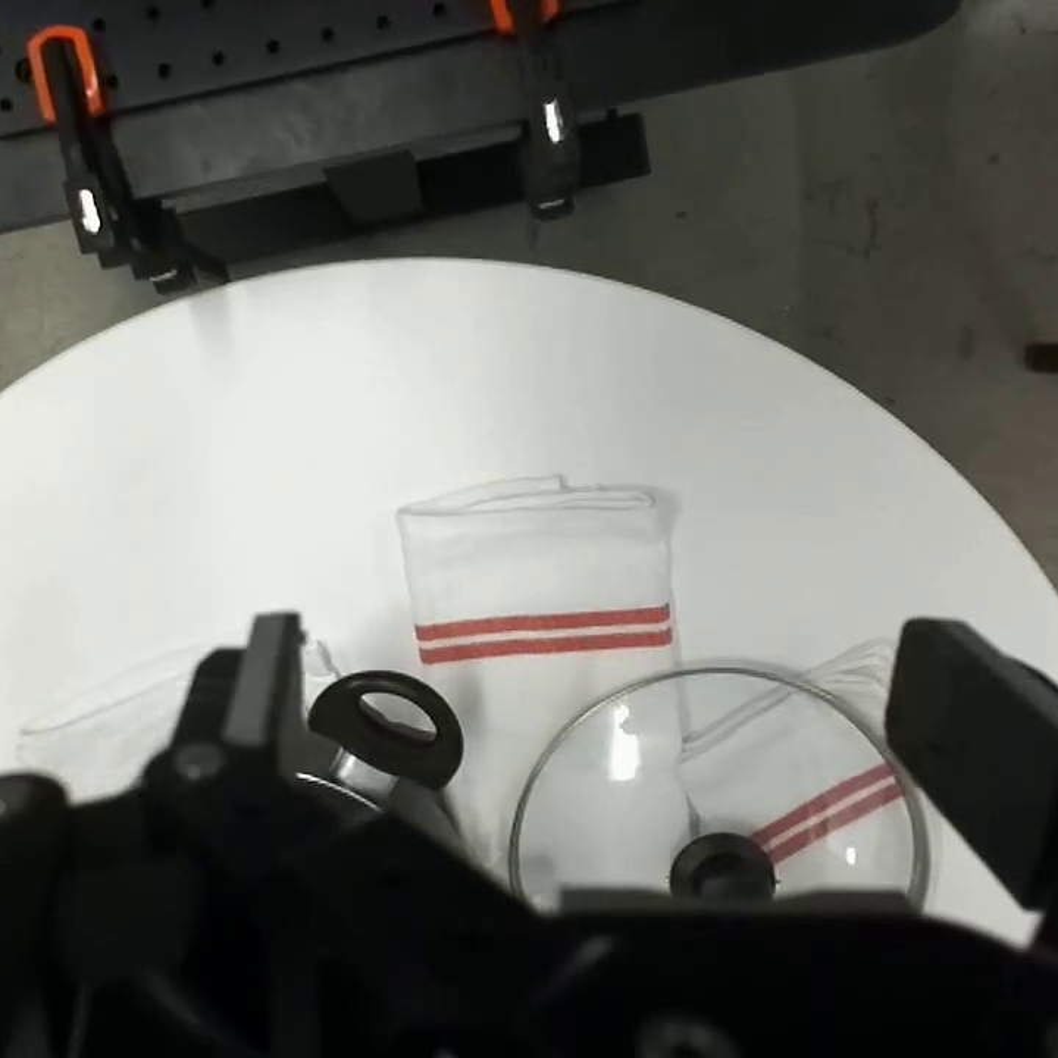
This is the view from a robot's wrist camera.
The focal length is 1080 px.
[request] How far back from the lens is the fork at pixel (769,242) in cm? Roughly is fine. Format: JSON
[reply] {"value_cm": null}
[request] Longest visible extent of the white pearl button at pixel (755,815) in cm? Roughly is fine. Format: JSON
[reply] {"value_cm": null}
